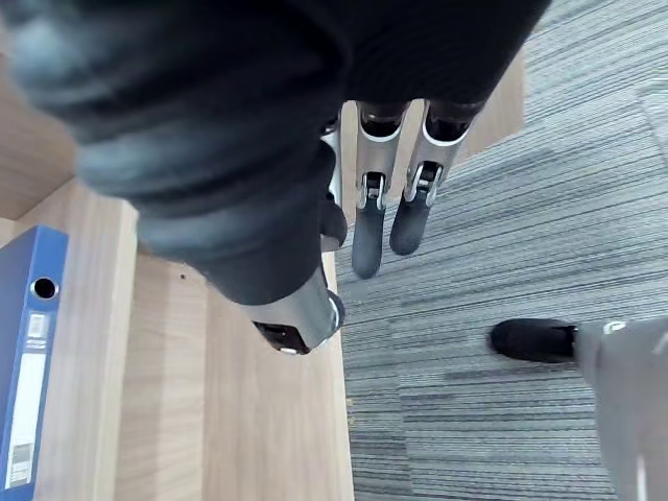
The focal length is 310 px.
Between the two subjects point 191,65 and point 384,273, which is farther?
point 384,273

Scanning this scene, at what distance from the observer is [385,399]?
2.057 ft

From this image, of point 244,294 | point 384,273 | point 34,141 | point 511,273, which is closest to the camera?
point 244,294

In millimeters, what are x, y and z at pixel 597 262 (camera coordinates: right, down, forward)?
(437, 1, 499)

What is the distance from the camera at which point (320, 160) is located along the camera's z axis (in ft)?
0.218

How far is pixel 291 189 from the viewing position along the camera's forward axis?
62mm

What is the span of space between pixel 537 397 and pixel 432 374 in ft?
0.541

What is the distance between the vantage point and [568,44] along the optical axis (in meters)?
0.592

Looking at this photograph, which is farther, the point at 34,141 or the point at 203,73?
the point at 34,141

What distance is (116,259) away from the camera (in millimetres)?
327

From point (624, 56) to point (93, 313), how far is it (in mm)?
902

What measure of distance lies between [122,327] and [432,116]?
1.125ft

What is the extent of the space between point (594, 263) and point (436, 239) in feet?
0.834

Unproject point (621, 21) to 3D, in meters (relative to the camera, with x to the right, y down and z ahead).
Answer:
(0.543, -0.440, 0.549)

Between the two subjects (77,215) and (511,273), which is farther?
(511,273)

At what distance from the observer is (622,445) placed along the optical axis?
10.34 inches

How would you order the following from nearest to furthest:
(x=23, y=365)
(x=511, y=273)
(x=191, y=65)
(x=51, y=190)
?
1. (x=191, y=65)
2. (x=23, y=365)
3. (x=51, y=190)
4. (x=511, y=273)

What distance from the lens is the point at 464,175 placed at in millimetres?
643

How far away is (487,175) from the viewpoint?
61.9 centimetres

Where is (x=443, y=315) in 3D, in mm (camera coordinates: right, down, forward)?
(228, 104, 606)

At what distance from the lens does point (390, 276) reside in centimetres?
68.0

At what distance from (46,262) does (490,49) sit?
471 mm

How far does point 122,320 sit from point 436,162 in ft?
1.093
